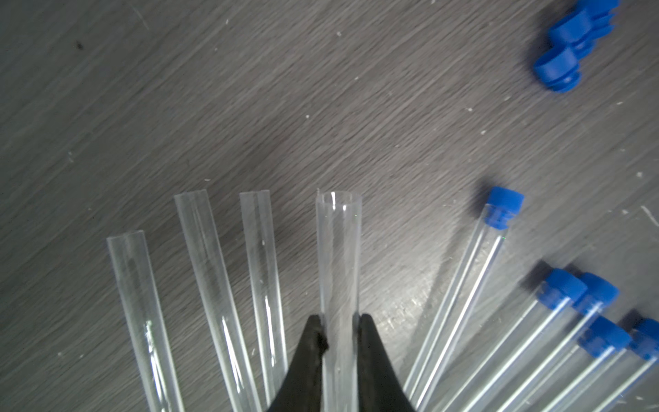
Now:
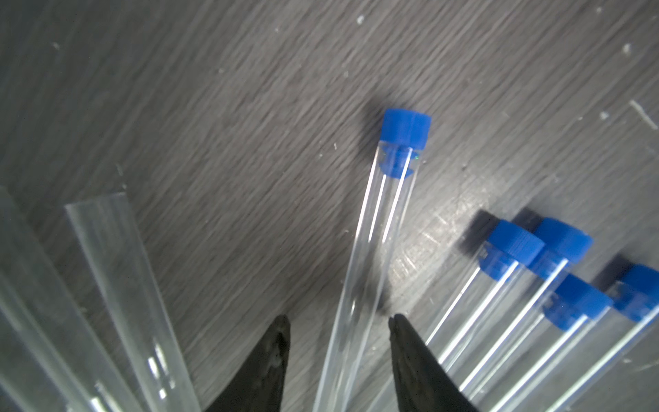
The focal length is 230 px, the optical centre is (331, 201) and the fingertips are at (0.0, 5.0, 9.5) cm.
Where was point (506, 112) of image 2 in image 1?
[563, 199]
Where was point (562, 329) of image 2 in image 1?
[593, 356]
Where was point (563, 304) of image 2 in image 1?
[596, 337]
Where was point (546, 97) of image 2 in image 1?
[589, 194]
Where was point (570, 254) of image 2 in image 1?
[604, 299]
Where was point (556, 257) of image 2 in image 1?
[594, 300]
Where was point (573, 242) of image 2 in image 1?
[606, 291]
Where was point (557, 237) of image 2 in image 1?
[595, 285]
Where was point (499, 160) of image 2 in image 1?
[556, 228]
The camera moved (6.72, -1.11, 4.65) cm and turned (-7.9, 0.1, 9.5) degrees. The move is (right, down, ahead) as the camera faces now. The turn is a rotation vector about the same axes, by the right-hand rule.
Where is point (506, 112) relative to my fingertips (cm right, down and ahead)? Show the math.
Same point in image 1: (563, 199)
Lens distortion: small
Without the rotation = (563, 199) rotated by (7.9, -0.1, -9.5) degrees = (561, 128)
Disparity in x = 561 - 506 = 55 px
Pixels from centre = 561 - 331 = 230 px
Depth = (focal length · move right - pixels from centre · move ahead) / disparity = (230 · 6.72 - 230 · 4.65) / 55 = (1545.6 - 1069.5) / 55 = 476.1 / 55 = 8.7 cm
Right of the camera ≈ 6.6 cm
Down from the camera ≈ -3.2 cm
Offset = (right, down, depth) - fingertips = (6.6, -3.2, 8.7) - (0.0, 5.0, 9.5) = (6.6, -8.2, -0.8) cm
Is that point where the fingertips would close? no
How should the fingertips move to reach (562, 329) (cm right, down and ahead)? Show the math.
Same point in image 1: (593, 356)
Lens distortion: small, but non-square pixels can throw off triangulation
Depth by eye ≈ 9.7 cm
Right of the camera ≈ 9.7 cm
Down from the camera ≈ 5.1 cm
Offset = (right, down, depth) - fingertips = (9.7, 5.1, 9.7) - (0.0, 5.0, 9.5) = (9.7, 0.1, 0.2) cm
Is that point where the fingertips would close? no
